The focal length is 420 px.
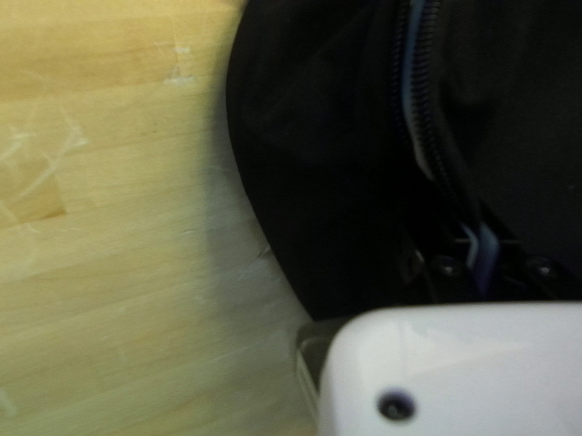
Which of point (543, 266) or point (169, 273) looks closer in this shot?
point (543, 266)

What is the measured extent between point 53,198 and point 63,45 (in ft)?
0.23

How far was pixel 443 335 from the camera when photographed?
3.34 inches

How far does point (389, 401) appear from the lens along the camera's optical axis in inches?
2.81

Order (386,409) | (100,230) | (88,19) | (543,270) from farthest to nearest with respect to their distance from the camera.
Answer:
1. (100,230)
2. (88,19)
3. (543,270)
4. (386,409)

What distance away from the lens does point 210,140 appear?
0.727 feet

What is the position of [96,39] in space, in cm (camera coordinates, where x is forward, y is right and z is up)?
(18.5, -8.7, 8.0)

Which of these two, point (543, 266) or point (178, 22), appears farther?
point (178, 22)

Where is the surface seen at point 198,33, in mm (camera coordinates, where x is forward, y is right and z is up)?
(204, -45, 90)

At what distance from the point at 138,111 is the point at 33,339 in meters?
0.13

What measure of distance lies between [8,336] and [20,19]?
15.3 cm

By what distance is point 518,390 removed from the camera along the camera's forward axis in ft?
0.23

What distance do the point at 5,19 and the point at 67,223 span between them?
0.304ft

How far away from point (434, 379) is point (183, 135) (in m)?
0.18

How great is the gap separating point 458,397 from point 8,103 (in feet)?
0.66

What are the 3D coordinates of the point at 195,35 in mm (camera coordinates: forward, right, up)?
(203, -47, 89)

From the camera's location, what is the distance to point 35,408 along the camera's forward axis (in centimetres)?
23.1

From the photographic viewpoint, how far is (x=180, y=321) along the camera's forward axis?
0.25 m

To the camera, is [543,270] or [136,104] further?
[136,104]

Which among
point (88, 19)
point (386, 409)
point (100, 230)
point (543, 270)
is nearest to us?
point (386, 409)

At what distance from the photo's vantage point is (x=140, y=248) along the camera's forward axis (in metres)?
0.23

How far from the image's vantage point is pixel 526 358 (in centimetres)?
7.6

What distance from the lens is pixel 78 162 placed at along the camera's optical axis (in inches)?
7.82
